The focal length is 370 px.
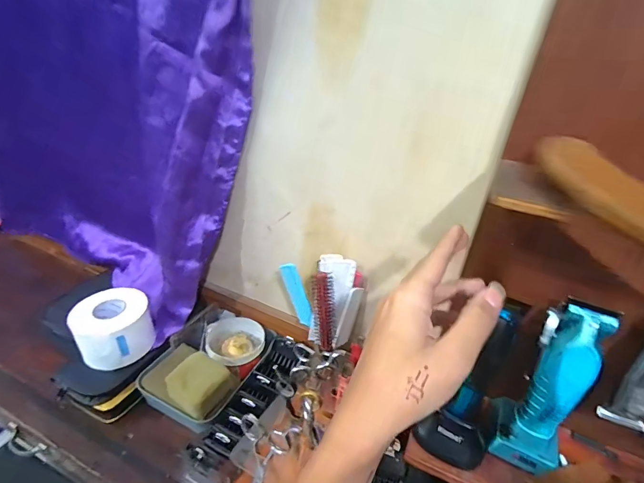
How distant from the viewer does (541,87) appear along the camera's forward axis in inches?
11.74

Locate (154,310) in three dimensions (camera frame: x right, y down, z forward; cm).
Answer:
(-26.6, 11.1, 60.2)

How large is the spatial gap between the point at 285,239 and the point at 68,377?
353 millimetres

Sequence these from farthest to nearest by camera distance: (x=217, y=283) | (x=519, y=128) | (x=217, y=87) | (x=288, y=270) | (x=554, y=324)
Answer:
(x=217, y=283) > (x=288, y=270) > (x=217, y=87) > (x=554, y=324) > (x=519, y=128)

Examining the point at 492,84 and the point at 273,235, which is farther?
the point at 273,235

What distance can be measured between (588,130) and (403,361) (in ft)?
0.805

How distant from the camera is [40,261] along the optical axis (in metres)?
0.879

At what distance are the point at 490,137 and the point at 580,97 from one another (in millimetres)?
74

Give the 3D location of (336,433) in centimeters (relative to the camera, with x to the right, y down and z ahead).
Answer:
(0.9, 11.6, 22.5)

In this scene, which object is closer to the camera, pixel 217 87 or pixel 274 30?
pixel 274 30

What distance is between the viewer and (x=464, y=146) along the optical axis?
357 millimetres

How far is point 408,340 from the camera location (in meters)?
0.224

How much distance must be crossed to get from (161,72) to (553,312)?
1.590ft

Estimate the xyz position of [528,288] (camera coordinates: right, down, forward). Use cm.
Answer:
(21.4, 4.9, 37.8)

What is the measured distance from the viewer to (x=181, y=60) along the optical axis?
1.364 ft

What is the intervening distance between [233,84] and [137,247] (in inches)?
15.24

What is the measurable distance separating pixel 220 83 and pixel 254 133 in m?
0.066

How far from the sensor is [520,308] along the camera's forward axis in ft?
1.072

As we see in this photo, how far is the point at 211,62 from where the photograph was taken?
416 mm

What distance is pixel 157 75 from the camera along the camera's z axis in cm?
41.8

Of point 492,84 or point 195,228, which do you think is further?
point 195,228

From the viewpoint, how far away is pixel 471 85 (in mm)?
333

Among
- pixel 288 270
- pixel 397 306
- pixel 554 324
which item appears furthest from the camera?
pixel 288 270
